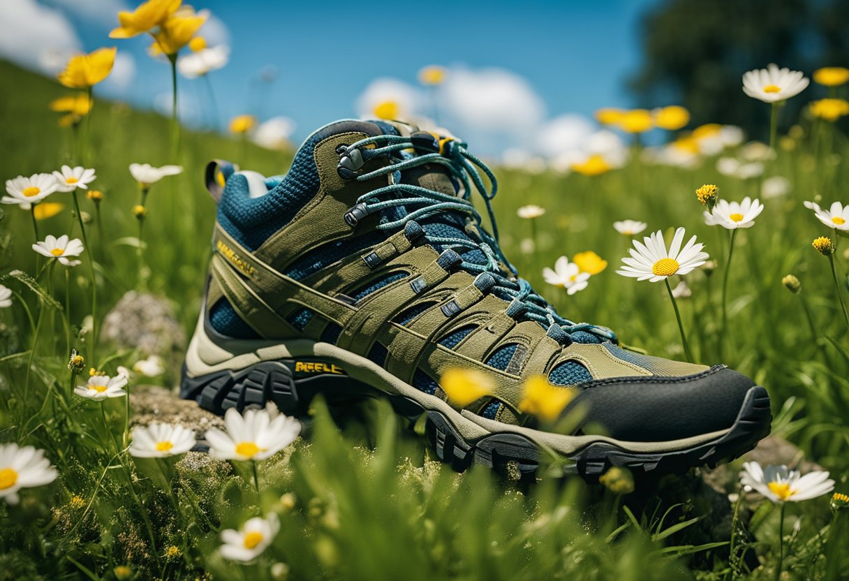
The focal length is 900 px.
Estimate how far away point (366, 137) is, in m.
0.434
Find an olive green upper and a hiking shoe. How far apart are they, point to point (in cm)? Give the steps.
Olive green upper: at (393, 299), depth ≈ 42.6 cm
Hiking shoe: at (431, 312), depth ≈ 42.1 cm
Offset in the image plane ≈ 1.9 cm
Depth offset = 42.6 - 42.1 = 0.5 cm
Total distance = √(offset in the image plane² + depth offset²) = √(1.9² + 0.5²) = 2.0 cm
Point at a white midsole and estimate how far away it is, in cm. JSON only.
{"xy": [389, 383], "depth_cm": 42.9}
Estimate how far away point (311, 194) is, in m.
0.438
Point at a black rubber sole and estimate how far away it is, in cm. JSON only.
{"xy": [443, 431], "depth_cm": 41.0}
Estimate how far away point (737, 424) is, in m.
0.369
